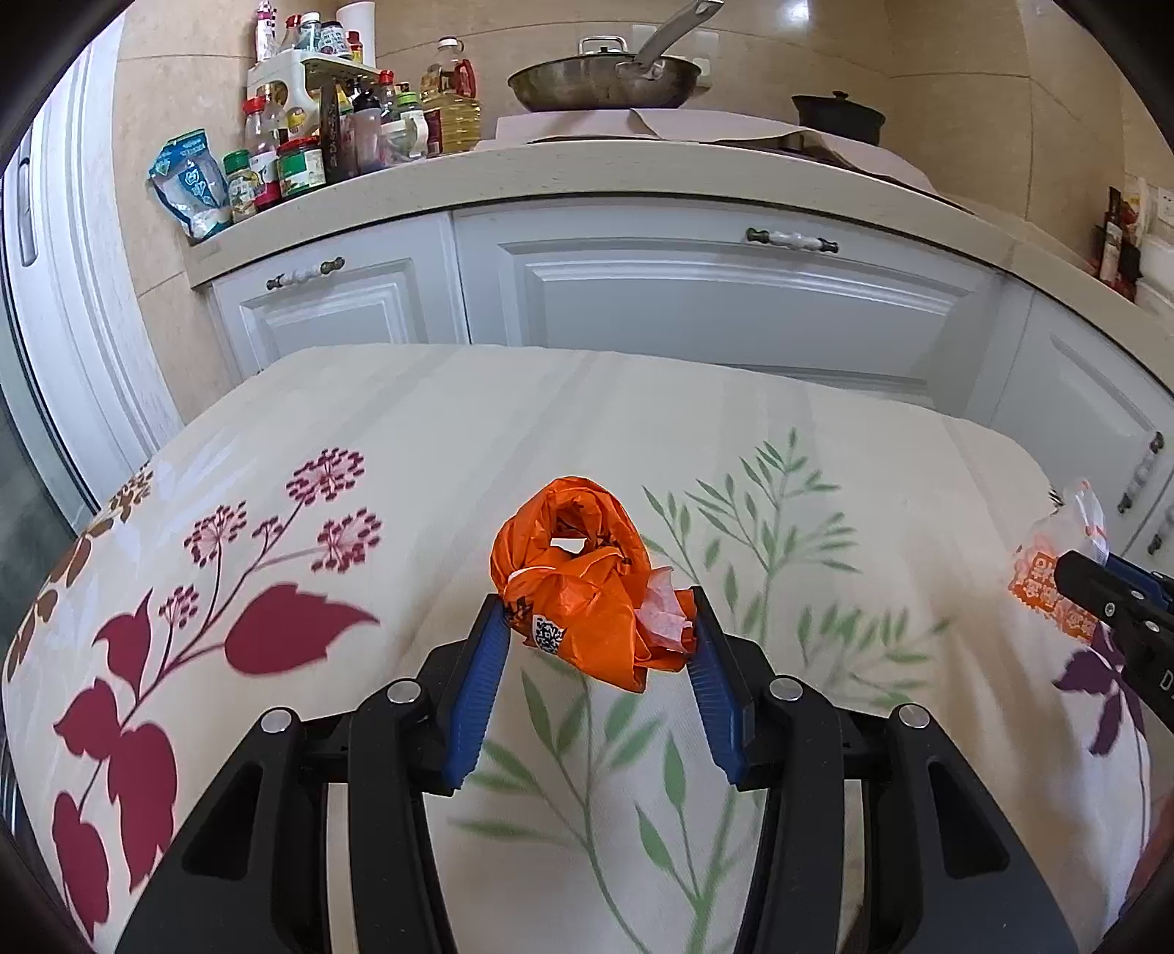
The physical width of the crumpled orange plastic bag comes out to 0.037 m.
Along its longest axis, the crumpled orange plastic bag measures 0.054 m.
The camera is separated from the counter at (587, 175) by 0.382 m.
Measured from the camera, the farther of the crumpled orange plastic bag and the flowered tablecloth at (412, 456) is the flowered tablecloth.
